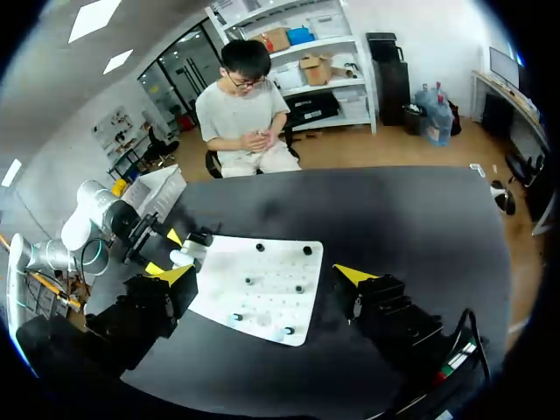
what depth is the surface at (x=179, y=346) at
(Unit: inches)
8.9 in
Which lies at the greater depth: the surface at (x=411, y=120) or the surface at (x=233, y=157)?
the surface at (x=411, y=120)
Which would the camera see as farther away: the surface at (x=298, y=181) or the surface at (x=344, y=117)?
the surface at (x=344, y=117)
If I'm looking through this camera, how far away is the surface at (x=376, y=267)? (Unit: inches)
8.6 in
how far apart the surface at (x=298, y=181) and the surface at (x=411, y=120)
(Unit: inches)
68.2 in
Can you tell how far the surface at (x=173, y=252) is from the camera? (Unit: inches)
13.0 in
